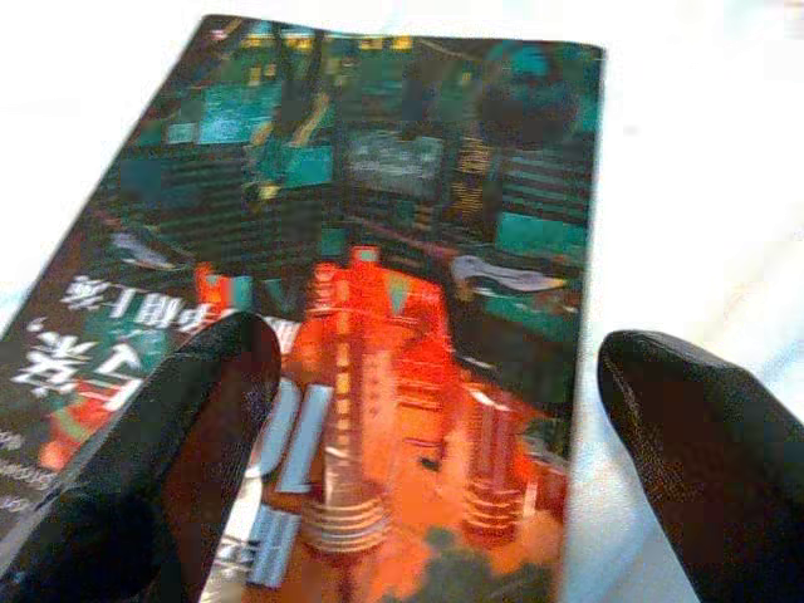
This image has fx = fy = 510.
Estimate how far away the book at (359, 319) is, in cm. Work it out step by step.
True span ≈ 14.1 cm
Edges: (31, 294), (577, 337)
Apparent span = √((577 − 31)² + (337 − 294)²) = 548 px
Depth = focal length × true span ÷ apparent span = 510 × 14.1 ÷ 548 = 13.1 cm
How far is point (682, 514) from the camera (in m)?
0.07
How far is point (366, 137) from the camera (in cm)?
15.4
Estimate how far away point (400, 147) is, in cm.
15.0
